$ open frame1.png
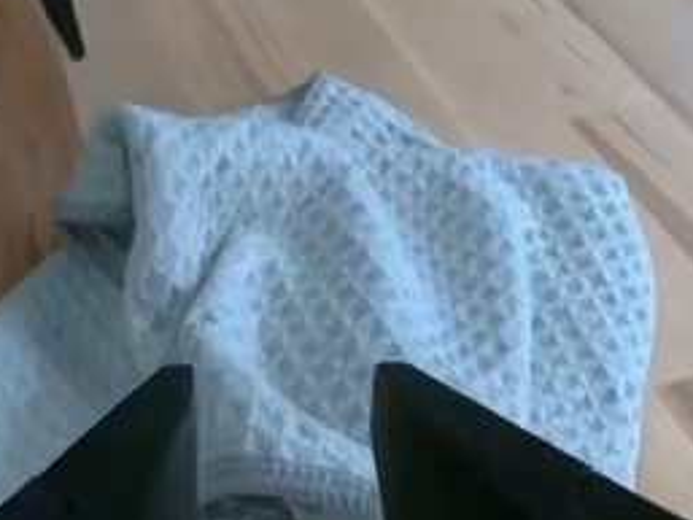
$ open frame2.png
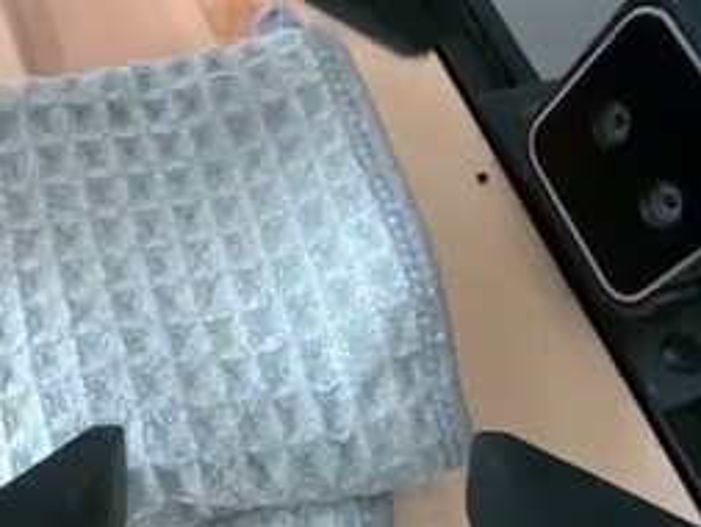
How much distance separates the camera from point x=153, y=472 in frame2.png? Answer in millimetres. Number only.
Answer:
142
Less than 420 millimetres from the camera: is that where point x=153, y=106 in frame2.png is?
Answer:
Yes.
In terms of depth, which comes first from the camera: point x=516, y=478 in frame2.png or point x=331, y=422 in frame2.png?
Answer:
point x=516, y=478 in frame2.png
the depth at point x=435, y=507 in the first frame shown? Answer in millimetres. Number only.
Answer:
87
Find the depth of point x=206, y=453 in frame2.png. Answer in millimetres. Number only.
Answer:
146
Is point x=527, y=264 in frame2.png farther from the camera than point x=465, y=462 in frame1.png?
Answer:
Yes.
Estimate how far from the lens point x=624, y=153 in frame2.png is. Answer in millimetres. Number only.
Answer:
182
